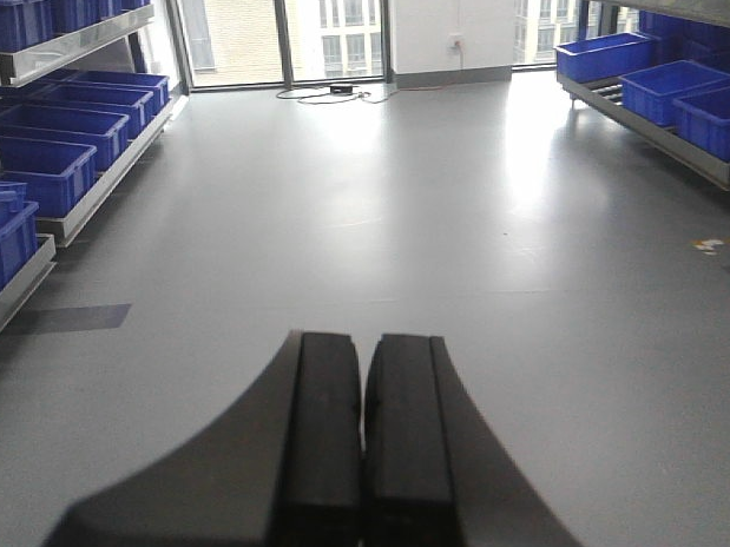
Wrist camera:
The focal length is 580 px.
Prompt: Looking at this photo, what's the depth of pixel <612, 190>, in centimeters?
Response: Maybe 246.2 centimeters.

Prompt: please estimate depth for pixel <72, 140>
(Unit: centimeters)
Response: Maybe 232.8 centimeters.

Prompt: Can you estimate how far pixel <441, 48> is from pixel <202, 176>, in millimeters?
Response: Somewhere around 2207 millimeters.

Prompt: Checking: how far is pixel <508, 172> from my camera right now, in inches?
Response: Close to 106.2 inches.

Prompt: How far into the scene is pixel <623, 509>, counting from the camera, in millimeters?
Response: Its depth is about 1168 millimeters.

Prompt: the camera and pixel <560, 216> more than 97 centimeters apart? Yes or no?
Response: Yes

